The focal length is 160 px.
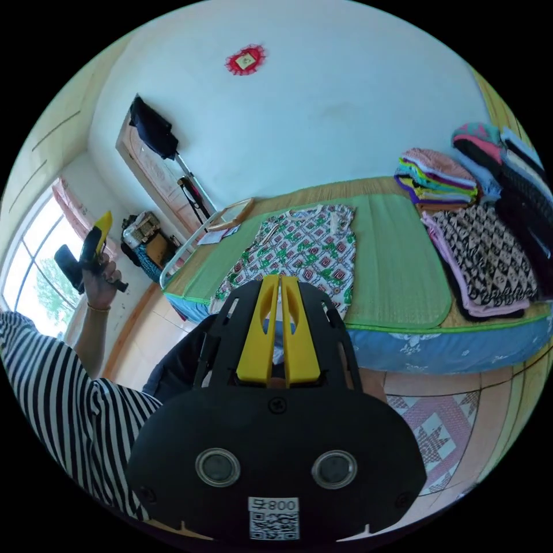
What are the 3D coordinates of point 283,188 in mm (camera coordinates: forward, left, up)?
(1514, -51, 961)

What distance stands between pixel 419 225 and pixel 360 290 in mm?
537

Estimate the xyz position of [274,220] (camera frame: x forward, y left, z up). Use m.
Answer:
(1.231, 0.030, 0.488)

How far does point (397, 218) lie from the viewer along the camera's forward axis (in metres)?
0.720

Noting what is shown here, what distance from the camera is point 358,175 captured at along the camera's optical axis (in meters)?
1.133

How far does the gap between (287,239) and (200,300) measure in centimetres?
67.9

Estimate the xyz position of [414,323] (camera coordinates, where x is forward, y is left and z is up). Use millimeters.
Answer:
(405, -442, -135)

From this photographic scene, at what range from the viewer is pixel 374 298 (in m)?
0.526

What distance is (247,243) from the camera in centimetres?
117.7

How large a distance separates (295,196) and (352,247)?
3.166 ft

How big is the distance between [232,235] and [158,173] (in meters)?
1.880

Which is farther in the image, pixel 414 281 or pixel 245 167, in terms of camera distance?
pixel 245 167

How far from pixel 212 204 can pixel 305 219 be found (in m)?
1.520

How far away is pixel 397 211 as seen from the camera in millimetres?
749

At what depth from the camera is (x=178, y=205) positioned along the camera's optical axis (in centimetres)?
218.9

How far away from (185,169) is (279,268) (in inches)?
75.53

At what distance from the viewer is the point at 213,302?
33.83 inches

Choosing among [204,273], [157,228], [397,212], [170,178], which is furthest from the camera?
[157,228]

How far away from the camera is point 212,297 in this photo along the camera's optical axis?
88.7 centimetres

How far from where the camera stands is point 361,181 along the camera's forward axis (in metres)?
1.127

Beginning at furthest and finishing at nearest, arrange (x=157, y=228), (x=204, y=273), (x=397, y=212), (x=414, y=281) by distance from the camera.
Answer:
(x=157, y=228)
(x=204, y=273)
(x=397, y=212)
(x=414, y=281)

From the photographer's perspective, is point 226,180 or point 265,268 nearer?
point 265,268

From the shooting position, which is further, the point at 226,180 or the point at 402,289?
the point at 226,180
